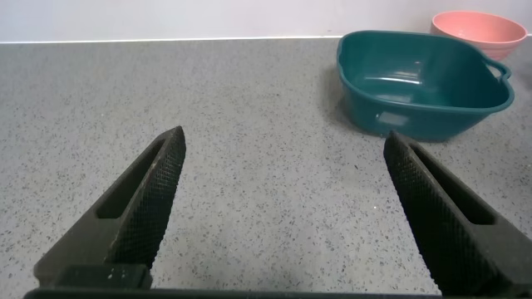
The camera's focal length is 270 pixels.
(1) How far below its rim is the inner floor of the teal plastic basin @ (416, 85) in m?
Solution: 0.080
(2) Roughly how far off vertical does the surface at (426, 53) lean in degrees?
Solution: 13
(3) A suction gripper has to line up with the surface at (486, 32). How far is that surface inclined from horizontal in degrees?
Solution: 62
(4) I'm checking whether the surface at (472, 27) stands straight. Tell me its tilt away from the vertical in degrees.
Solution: 35
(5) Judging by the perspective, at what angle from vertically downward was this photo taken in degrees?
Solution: 44
